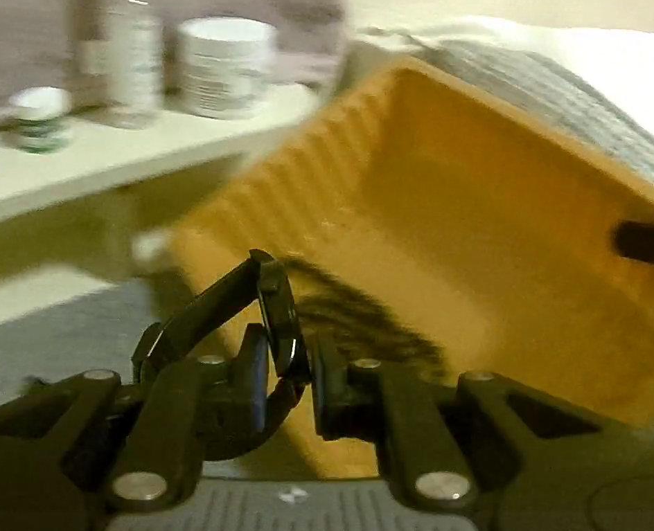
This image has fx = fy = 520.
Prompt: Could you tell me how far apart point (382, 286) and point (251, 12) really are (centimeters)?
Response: The straight-line distance between point (382, 286) and point (251, 12) is 22.4 cm.

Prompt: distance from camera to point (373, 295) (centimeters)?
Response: Point (373, 295) lies at roughly 32.7 cm from the camera.

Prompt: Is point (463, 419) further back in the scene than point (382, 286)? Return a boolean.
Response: false

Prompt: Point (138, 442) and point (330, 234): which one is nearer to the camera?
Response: Between point (138, 442) and point (330, 234), the one more in the foreground is point (138, 442).

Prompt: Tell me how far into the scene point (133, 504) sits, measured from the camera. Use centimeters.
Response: From the look of it, point (133, 504) is 5.7 cm from the camera.

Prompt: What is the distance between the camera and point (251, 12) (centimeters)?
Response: The depth at point (251, 12) is 35.5 cm.

